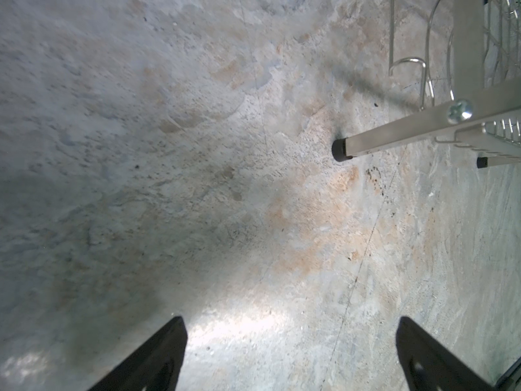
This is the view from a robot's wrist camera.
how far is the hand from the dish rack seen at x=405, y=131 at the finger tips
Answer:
4.3 in.
